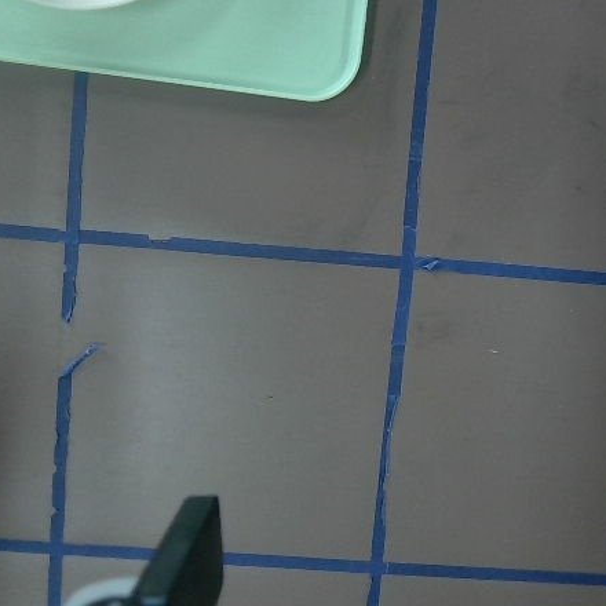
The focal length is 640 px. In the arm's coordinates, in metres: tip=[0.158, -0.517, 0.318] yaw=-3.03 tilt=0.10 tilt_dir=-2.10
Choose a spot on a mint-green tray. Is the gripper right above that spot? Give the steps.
Mint-green tray: pixel (260, 19)
Where the gripper would land: (360, 344)
Error right in the image ≈ -0.065 m
Error up in the image ≈ 0.234 m
Image right, in the arm's axes = (cos(yaw), sin(yaw)) = (cos(-3.03), sin(-3.03)) = (-0.994, -0.111)
Image up, in the arm's axes = (-sin(yaw), cos(yaw)) = (0.111, -0.994)
Move = error right × image right + error up × image up = -0.065 × (-0.994, -0.111) + 0.234 × (0.111, -0.994) = (0.091, -0.225) m
Goal = tip + move = (0.158, -0.517) + (0.091, -0.225) = (0.249, -0.742) m
Distance to move = √(0.091² + (-0.225)²) = 0.243 m
Lined up (within 0.02 m)? 0.243 ≥ 0.02, so no
